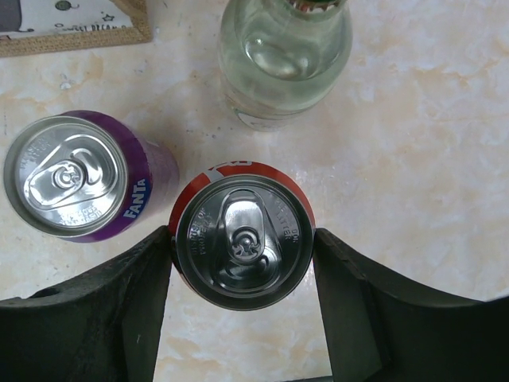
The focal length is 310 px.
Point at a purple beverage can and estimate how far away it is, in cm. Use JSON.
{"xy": [82, 175], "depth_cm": 13.8}
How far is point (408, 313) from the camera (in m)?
0.066
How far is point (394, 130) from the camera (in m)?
0.263
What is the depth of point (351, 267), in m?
0.101
